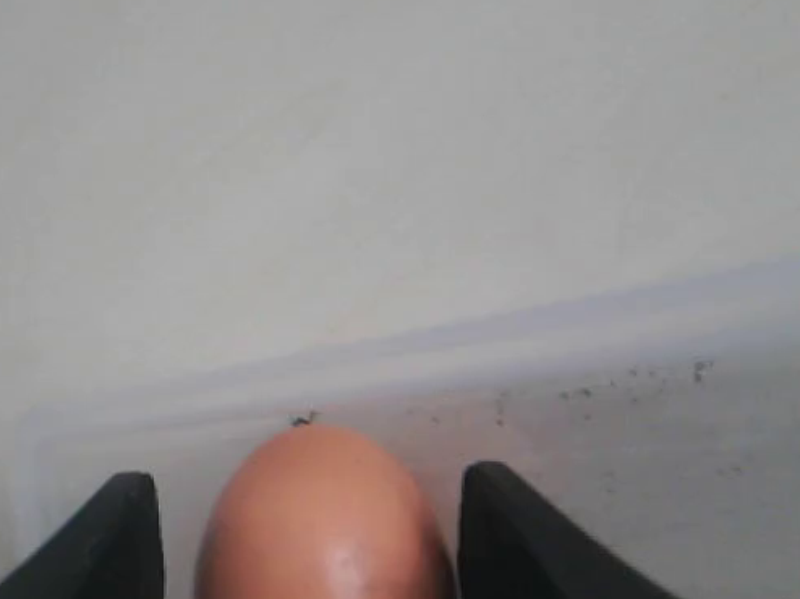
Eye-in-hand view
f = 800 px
The shell is located 0.6in from the end effector's fingertips.
